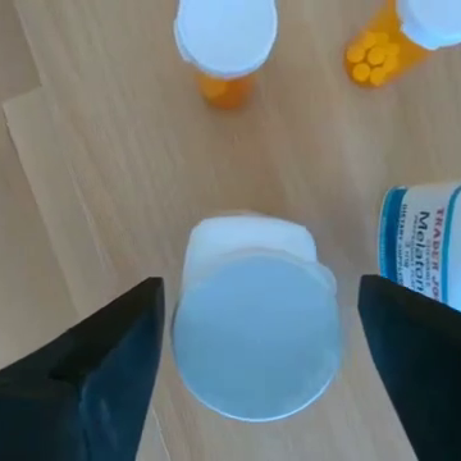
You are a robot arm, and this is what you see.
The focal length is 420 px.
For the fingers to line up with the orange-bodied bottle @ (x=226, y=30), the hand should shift 1.0 cm left.
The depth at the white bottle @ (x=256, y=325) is 8.2 cm.
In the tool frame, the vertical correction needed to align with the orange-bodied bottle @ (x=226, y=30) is 6.6 cm up.
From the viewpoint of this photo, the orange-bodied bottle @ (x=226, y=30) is 9.9 cm away.
